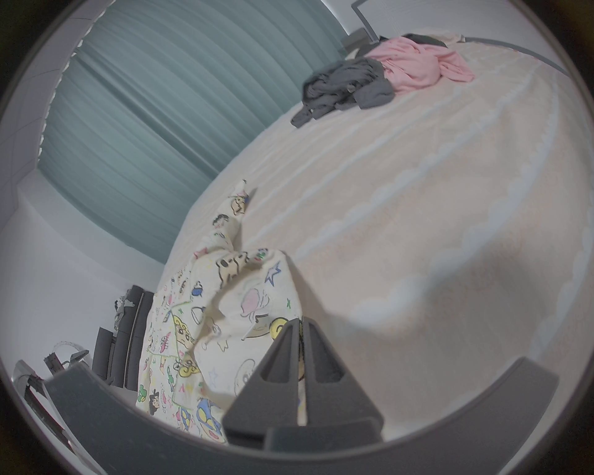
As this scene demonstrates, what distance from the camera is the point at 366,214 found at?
0.13m

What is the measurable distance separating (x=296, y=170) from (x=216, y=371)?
11.60 inches

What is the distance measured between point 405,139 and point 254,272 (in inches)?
8.60

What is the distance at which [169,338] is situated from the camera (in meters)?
0.22

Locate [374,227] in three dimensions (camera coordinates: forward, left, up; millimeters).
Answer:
(117, -61, 8)

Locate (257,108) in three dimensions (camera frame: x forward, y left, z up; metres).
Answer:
(1.067, 0.320, 1.057)

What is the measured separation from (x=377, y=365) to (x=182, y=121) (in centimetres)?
167.9

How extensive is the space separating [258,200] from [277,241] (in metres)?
0.14

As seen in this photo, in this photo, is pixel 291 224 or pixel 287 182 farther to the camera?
pixel 287 182

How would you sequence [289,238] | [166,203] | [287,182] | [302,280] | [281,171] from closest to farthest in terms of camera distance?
[302,280] < [289,238] < [287,182] < [281,171] < [166,203]

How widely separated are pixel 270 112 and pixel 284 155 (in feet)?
3.79

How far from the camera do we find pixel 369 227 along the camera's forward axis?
0.12 m

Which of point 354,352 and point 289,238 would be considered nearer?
point 354,352

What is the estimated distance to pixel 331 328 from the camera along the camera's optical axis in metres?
0.10

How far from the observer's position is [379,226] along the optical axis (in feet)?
0.37

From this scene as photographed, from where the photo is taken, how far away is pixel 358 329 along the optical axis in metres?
0.09

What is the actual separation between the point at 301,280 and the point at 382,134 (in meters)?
0.20

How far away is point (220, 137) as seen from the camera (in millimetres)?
1150

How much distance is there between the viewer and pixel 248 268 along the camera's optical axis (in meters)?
0.16

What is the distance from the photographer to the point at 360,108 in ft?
0.84

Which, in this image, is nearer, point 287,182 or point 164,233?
point 287,182

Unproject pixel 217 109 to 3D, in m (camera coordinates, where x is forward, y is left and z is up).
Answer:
(0.995, 0.633, 1.028)

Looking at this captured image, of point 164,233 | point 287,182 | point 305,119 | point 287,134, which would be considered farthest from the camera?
point 164,233
